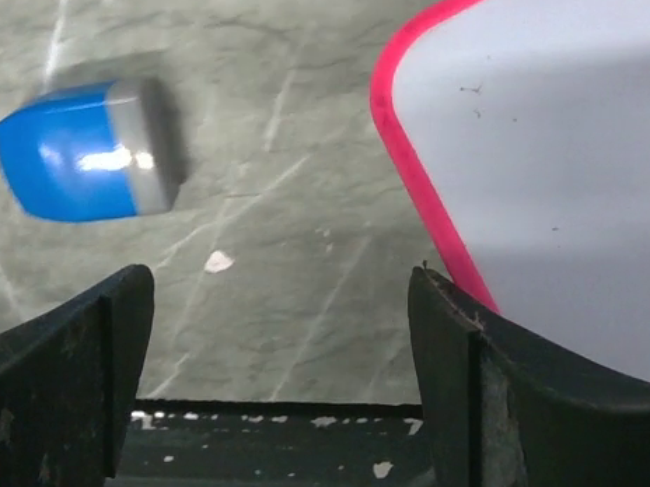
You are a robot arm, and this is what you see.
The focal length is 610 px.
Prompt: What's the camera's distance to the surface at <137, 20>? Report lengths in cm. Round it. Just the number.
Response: 19

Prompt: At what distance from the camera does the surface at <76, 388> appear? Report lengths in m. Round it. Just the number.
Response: 0.10

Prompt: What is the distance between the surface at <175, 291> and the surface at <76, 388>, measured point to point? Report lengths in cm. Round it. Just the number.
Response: 14

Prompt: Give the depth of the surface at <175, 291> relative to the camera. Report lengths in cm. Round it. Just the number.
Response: 24

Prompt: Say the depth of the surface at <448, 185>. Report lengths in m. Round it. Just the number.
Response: 0.22

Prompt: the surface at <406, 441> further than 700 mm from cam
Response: No.

